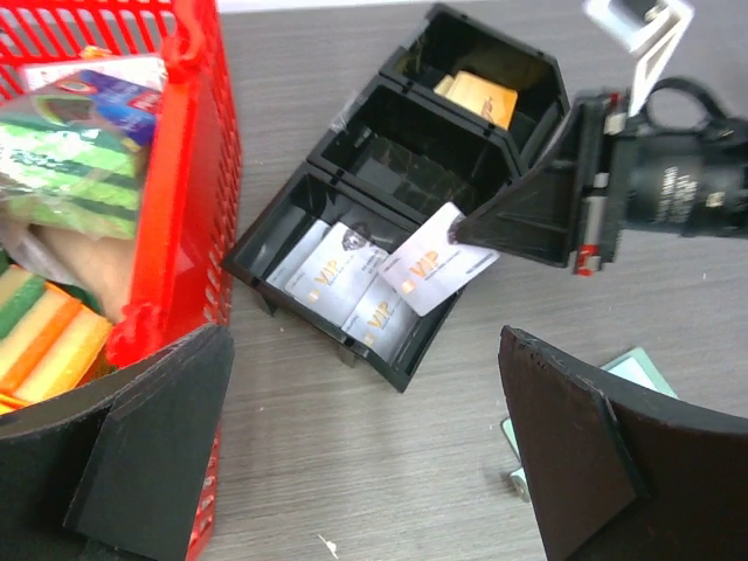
Looking through the camera, the credit card at 380,321 is about 42.0 cm away.
The arm's lateral step to align the jaws with the credit card at 380,321 is 0.9 cm to the right.
